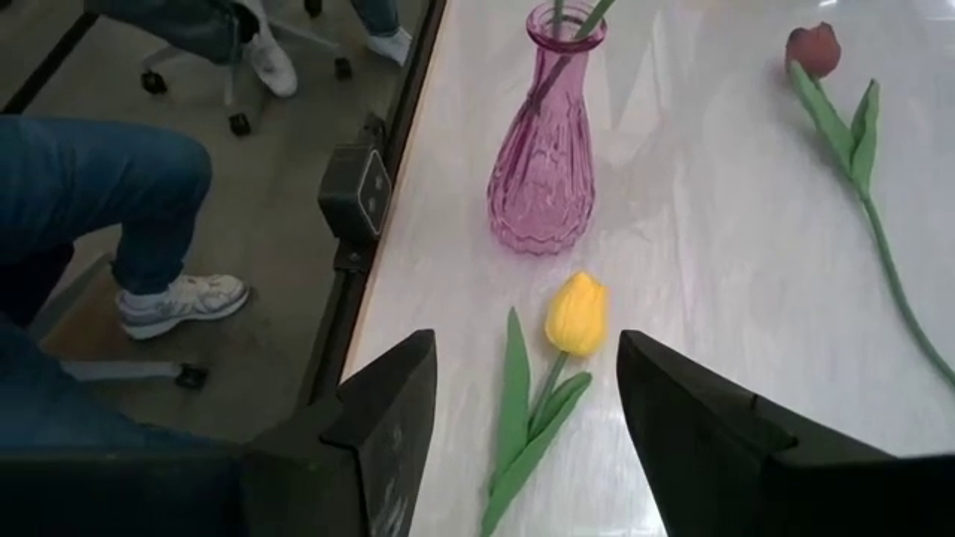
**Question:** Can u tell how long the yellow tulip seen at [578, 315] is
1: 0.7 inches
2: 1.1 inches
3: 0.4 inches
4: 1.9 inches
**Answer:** 4

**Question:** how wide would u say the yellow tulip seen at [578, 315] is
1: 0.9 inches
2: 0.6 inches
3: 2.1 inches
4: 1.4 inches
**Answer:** 4

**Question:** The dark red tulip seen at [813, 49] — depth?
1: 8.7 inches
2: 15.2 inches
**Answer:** 2

